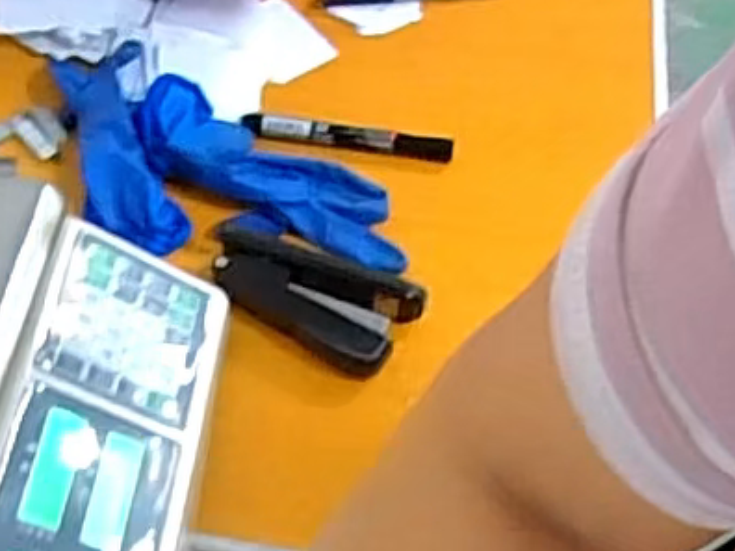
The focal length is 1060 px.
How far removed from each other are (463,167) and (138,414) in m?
0.280

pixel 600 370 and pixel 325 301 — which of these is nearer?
pixel 600 370

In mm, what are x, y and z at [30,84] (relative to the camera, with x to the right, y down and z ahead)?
(-228, -129, 713)

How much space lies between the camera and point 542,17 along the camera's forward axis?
0.775 meters

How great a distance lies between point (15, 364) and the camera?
1.606ft

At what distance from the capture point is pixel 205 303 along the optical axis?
1.884 ft

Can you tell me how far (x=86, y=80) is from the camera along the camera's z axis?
2.186ft

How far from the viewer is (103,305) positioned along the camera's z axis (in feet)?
1.759

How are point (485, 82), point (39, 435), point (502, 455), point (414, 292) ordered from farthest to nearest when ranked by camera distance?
point (485, 82), point (414, 292), point (39, 435), point (502, 455)

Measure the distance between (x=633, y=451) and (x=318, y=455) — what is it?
373 mm

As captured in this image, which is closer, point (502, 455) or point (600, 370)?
point (600, 370)

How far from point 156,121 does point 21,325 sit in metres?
0.198

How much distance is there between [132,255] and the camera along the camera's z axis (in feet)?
1.835

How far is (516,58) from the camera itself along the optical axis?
0.751 metres

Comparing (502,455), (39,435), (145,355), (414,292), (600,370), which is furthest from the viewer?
(414,292)

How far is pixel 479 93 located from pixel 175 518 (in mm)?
364

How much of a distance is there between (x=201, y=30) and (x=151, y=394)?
0.301 m

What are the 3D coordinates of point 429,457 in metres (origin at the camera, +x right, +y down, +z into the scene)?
(0.016, 0.046, 0.270)

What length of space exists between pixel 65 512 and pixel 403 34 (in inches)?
16.55

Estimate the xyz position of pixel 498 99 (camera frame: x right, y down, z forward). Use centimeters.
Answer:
(8.9, -12.1, 72.9)

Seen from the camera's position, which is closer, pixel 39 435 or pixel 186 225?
pixel 39 435

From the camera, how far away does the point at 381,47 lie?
746 mm

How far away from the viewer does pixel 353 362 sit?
1.950 feet
